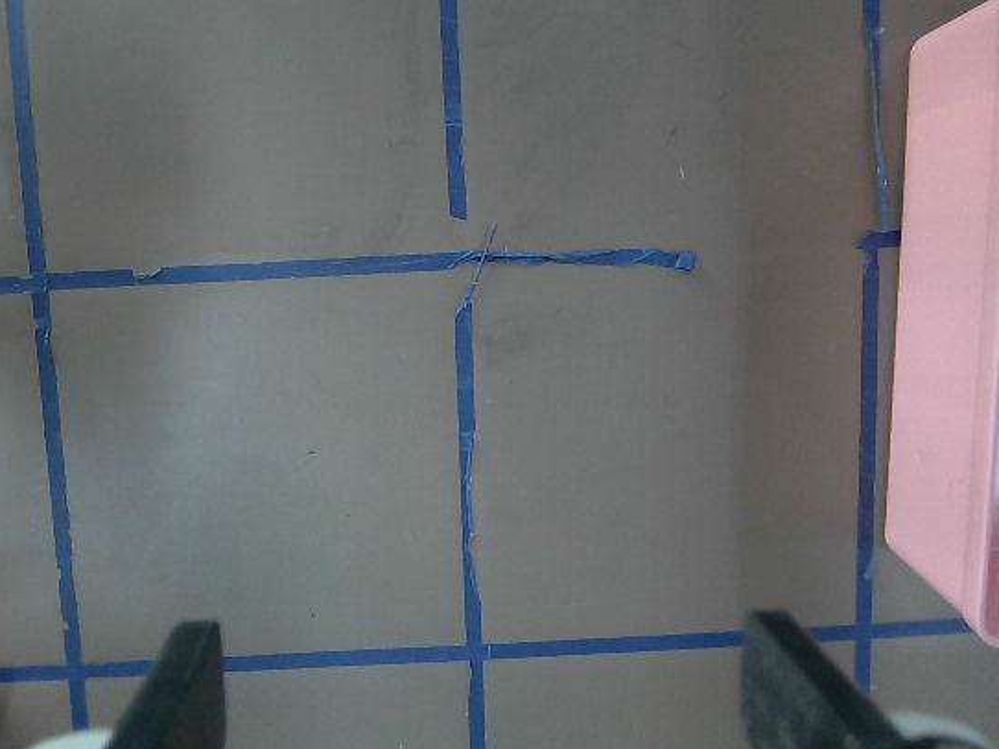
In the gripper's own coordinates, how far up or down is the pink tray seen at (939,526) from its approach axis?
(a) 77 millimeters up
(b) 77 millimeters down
(b)
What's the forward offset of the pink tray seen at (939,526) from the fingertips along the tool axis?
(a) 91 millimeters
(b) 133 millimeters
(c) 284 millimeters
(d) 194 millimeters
(c)
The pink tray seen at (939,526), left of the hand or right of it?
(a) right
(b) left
(a)
